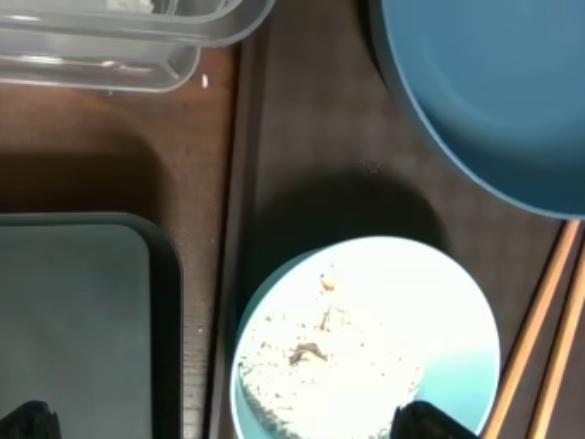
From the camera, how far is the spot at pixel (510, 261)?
about 12.0 in
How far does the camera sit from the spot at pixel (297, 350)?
about 10.3 in
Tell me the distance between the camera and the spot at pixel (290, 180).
about 10.4 in
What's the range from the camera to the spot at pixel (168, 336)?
about 9.6 in
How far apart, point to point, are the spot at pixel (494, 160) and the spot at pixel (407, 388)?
about 4.7 in
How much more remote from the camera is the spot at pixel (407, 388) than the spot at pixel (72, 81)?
about 2.1 in
